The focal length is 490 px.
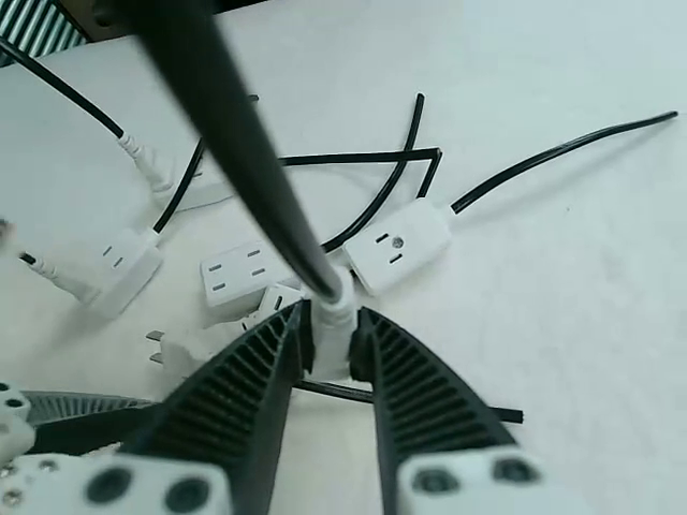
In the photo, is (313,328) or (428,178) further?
(428,178)

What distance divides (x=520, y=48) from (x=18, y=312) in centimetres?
35.4

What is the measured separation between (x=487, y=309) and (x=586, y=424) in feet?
0.20

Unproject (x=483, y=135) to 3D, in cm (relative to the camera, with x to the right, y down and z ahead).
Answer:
(8.2, -6.4, 27.5)

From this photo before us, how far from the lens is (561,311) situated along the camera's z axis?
0.22 meters

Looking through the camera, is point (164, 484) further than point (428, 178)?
No

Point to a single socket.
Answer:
(396, 245)

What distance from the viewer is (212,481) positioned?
73 mm

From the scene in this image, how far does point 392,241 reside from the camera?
0.773ft

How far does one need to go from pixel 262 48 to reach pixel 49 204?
0.625ft

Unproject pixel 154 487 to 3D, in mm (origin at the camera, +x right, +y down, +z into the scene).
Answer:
(-27, 34, 71)

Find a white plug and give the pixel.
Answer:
(335, 294)

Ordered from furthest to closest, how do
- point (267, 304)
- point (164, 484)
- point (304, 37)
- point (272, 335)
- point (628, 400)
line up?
1. point (304, 37)
2. point (267, 304)
3. point (628, 400)
4. point (272, 335)
5. point (164, 484)

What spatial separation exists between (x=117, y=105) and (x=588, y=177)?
13.16 inches

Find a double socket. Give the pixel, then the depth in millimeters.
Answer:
(243, 274), 250 millimeters

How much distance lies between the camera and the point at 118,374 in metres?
0.27

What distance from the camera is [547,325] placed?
22.0 centimetres

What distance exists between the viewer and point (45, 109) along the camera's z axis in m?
0.41

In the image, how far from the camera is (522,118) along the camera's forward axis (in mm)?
273

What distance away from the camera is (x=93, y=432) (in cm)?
18.1
